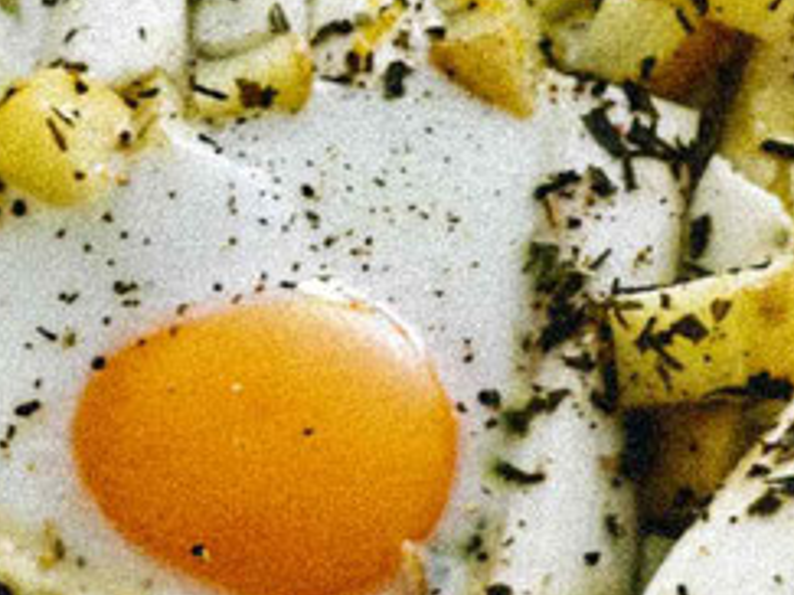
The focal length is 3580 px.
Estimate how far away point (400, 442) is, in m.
0.353
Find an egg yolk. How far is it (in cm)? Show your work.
Location: (272, 449)
Edge pixels: (73, 436), (455, 459)
Size in the image = √((455 − 73)² + (459 − 436)²) = 383 px
Actual size ≈ 3.8 cm
Distance = focal length × actual size / size in the image = 3580 × 3.8 / 383 = 35.5 cm
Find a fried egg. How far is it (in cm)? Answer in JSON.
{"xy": [214, 367], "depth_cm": 35.6}
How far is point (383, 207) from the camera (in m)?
0.374
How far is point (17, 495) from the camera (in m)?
0.355
